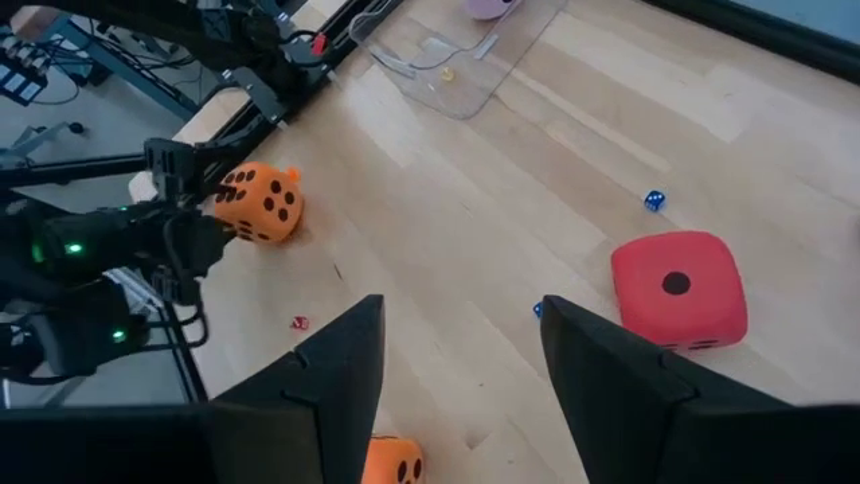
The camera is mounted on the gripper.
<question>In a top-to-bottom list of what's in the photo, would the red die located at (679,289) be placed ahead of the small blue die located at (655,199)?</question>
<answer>no</answer>
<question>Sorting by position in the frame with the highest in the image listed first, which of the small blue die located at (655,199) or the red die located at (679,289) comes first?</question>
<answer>the small blue die</answer>
